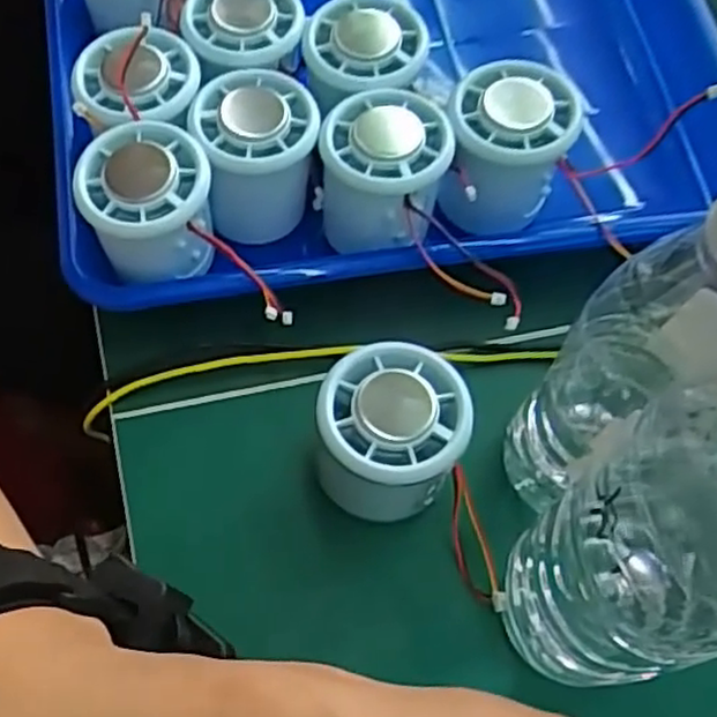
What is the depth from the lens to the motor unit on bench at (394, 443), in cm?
32.1
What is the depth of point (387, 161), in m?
0.34
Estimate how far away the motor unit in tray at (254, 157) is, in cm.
37.0
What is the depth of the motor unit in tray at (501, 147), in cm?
36.8
